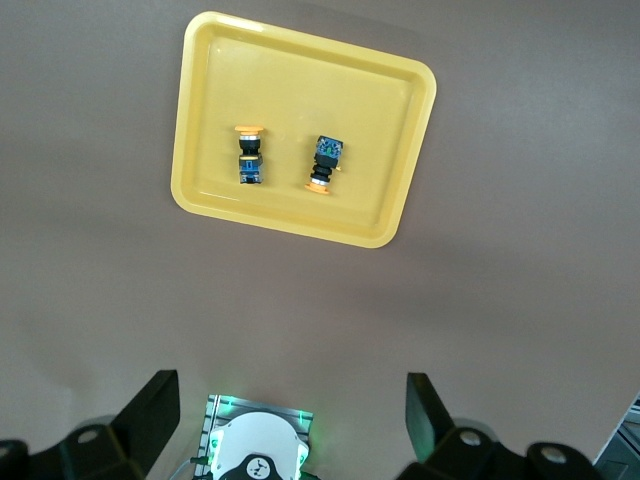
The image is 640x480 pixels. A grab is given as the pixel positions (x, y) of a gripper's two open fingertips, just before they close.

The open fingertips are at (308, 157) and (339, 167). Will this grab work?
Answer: Yes

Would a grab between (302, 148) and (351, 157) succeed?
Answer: Yes

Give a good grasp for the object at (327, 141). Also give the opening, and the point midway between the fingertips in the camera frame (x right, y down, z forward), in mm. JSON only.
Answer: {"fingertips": [[306, 158], [342, 168]], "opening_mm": 54, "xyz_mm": [2, -112, 561]}

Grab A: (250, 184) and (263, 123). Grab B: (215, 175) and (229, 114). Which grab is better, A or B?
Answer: A

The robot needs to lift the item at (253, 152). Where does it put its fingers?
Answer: [[236, 153], [269, 154]]

